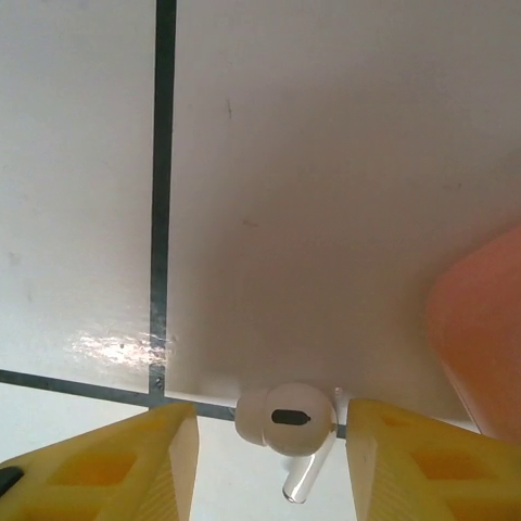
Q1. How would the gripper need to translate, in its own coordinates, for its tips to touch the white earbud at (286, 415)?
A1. Move the gripper 0.3 cm to the right, 0.1 cm up and 0.1 cm forward.

